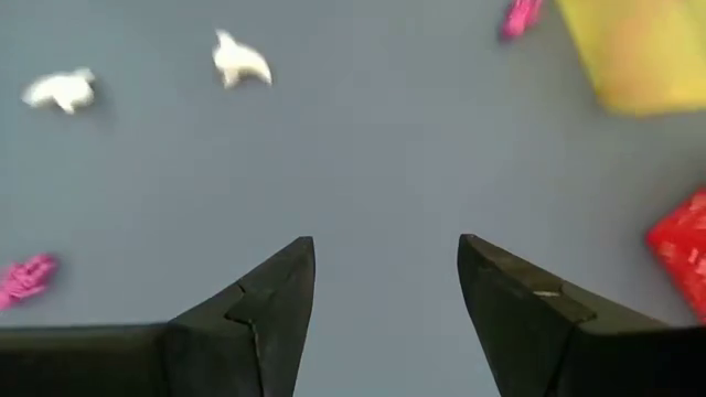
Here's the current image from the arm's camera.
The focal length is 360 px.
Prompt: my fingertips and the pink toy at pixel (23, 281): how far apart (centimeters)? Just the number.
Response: 20.1

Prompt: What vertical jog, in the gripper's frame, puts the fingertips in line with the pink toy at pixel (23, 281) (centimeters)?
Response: down: 5.1

